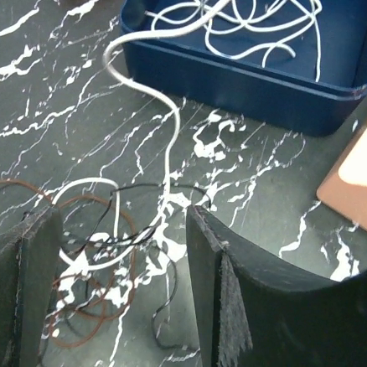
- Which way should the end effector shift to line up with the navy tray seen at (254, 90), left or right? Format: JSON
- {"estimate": "right"}
